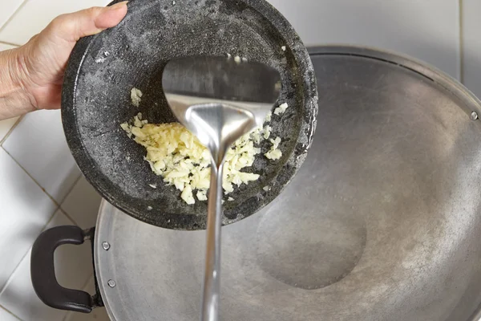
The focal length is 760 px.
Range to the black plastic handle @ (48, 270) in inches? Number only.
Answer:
33.5
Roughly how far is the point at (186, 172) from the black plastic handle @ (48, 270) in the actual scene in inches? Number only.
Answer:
7.8
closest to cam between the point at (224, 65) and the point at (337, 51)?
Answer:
point at (224, 65)
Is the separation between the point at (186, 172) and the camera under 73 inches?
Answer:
yes
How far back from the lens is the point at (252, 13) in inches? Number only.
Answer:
31.9
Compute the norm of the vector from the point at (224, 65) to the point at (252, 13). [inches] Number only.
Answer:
3.0
